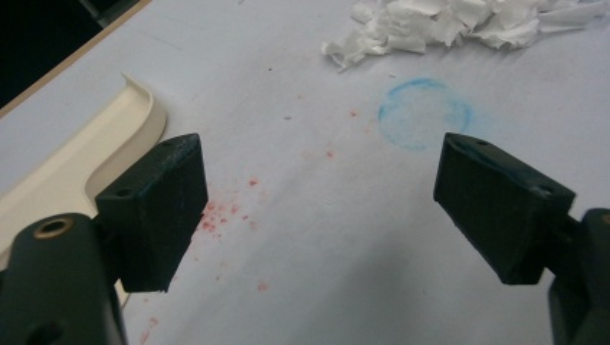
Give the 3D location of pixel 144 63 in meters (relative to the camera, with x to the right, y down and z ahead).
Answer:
(-0.153, -0.104, 0.298)

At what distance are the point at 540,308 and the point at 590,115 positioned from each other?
0.287 ft

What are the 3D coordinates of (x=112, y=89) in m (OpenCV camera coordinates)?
(-0.179, -0.077, 0.290)

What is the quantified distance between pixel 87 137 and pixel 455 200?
0.276m

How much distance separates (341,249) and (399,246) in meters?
0.024

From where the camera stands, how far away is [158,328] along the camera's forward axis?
142 millimetres

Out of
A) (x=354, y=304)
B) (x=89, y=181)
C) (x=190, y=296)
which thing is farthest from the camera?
(x=89, y=181)

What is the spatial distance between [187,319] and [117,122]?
0.181 m

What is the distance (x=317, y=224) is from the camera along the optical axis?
0.477 feet

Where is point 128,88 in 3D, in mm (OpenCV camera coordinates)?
(-147, -70, 260)

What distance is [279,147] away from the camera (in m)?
0.180

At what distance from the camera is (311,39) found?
0.229 m

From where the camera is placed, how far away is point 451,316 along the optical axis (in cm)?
10.9

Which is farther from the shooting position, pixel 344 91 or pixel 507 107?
pixel 344 91

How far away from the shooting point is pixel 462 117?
0.499 ft

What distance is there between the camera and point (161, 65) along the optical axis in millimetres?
284

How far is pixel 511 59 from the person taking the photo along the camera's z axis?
0.161 meters

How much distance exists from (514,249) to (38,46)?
1764 millimetres

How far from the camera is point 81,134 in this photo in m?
0.255

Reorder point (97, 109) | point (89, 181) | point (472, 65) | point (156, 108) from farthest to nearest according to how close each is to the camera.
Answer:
point (97, 109) → point (156, 108) → point (89, 181) → point (472, 65)

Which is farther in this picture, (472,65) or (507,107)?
(472,65)

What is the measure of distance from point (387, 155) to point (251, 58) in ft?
0.474

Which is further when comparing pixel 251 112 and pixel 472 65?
pixel 251 112
